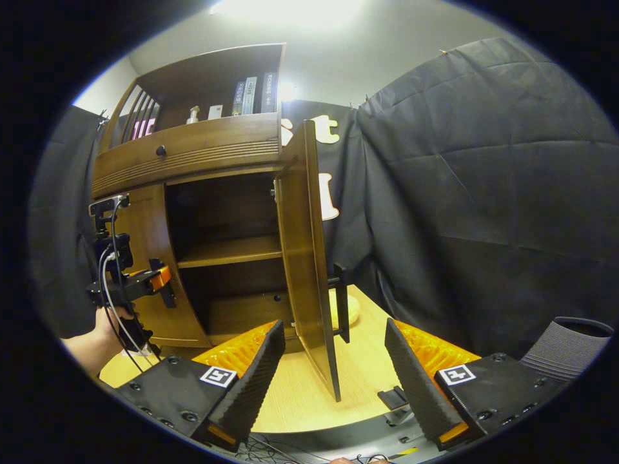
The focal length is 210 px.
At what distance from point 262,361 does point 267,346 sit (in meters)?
0.014

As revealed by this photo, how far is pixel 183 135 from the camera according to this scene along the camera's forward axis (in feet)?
0.996

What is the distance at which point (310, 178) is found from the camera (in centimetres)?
13.7

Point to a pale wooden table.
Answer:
[307, 399]

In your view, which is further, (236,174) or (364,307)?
(364,307)

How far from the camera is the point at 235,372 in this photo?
0.070 metres

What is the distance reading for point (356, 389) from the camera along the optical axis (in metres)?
0.272

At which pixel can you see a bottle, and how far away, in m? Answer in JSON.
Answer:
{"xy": [193, 116], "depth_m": 0.458}

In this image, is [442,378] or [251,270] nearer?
[442,378]

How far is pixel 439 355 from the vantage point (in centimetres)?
7.5

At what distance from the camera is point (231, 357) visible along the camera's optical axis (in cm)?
8.8

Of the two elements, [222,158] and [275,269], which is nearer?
[222,158]

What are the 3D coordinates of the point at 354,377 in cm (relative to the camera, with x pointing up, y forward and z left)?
(-33.0, 30.6, -7.8)

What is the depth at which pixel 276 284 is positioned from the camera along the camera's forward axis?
0.688m

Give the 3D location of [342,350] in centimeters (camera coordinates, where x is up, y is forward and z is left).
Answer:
(-31.4, 40.4, -6.9)

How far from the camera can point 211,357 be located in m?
0.085

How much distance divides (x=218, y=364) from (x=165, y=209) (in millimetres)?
339

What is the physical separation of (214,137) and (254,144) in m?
0.081

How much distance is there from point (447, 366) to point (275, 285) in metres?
0.666
